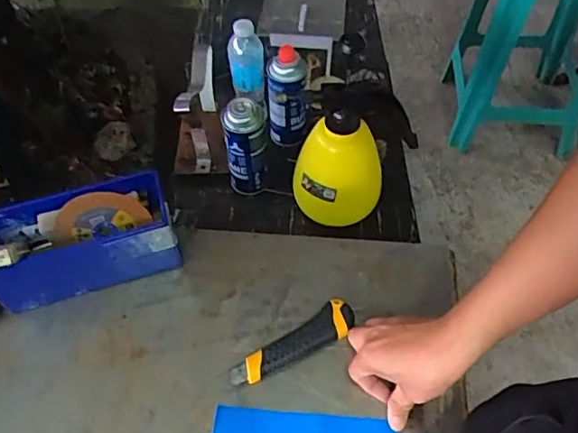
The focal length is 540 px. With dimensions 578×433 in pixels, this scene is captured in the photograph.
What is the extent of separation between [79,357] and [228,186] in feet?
1.393

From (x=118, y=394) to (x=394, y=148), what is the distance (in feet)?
1.888

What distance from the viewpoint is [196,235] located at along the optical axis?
688mm

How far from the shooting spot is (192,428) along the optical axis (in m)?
0.562

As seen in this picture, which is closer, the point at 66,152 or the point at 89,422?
the point at 89,422

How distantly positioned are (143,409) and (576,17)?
1.717 m

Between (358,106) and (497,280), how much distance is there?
0.353 meters

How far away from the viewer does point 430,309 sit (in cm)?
63.7

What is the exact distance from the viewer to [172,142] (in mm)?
1809

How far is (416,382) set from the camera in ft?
1.639

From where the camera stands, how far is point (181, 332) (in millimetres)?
619

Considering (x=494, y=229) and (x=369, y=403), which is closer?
(x=369, y=403)

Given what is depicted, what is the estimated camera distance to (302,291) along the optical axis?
0.649m

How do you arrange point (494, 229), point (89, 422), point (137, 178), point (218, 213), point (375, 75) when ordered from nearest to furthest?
1. point (89, 422)
2. point (137, 178)
3. point (218, 213)
4. point (375, 75)
5. point (494, 229)

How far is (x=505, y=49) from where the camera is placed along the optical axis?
4.892 ft

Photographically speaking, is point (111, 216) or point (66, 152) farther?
point (66, 152)

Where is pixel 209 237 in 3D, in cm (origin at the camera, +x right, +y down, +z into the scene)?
(-10.1, 2.7, 69.1)

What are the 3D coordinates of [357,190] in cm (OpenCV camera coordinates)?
(10.3, -3.9, 81.7)

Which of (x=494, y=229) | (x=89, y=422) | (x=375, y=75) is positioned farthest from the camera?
(x=494, y=229)

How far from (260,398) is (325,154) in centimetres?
35.7

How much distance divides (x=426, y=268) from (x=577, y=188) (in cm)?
28.1

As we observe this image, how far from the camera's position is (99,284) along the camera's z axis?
64.7 cm

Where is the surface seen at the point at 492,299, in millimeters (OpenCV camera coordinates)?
(169, 69, 454)
